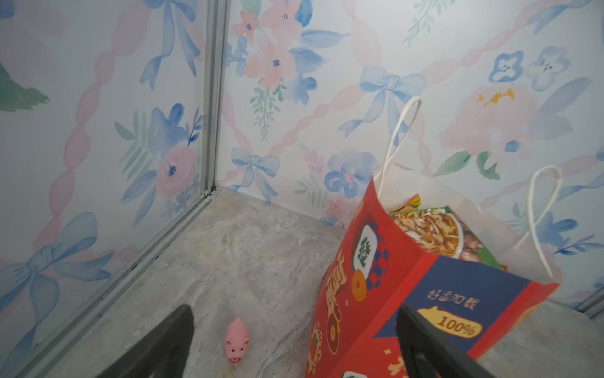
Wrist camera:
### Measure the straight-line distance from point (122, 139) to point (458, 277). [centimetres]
Approximately 45.3 centimetres.

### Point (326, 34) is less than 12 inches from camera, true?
no

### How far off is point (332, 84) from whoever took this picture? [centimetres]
50.1 centimetres from the camera.

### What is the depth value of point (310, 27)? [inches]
18.1 inches, roughly.

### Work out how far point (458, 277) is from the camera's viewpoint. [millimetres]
It's 160 millimetres away.

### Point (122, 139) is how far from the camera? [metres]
That's 0.330 metres.

